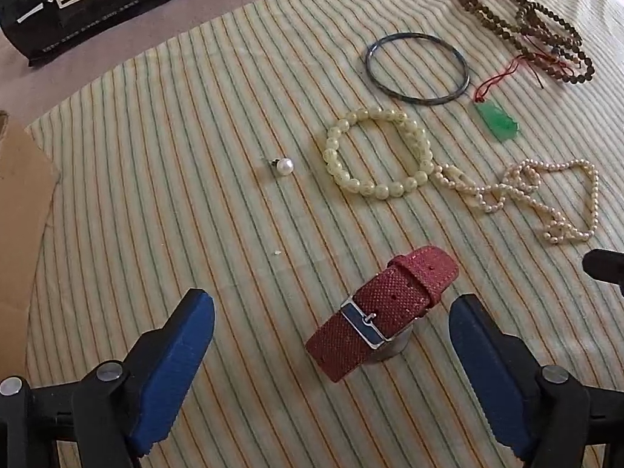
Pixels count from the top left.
| foreground pick, the red woven watch at pixel <385, 307> vs the green pendant at pixel <495, 118> | the red woven watch |
| required jaw opening for the red woven watch at pixel <385, 307> | 2 cm |
